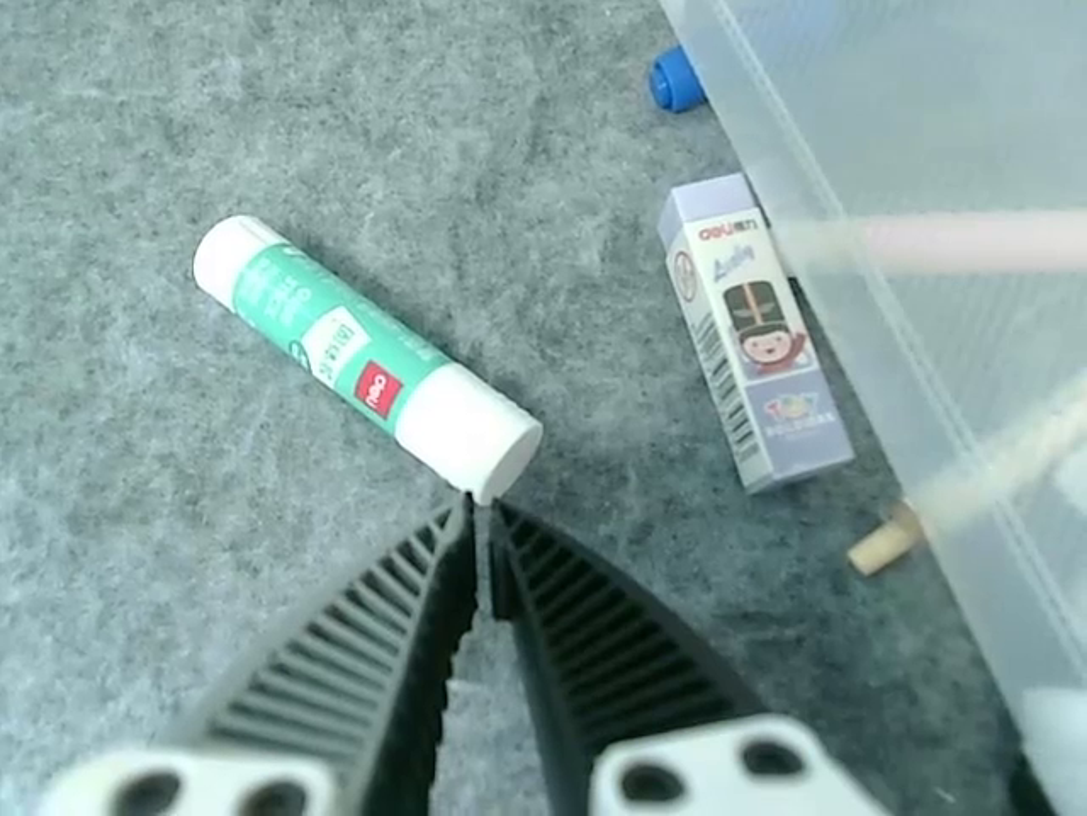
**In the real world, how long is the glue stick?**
close to 9.0 cm

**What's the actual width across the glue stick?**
1.9 cm

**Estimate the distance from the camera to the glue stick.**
Approximately 15.3 cm.

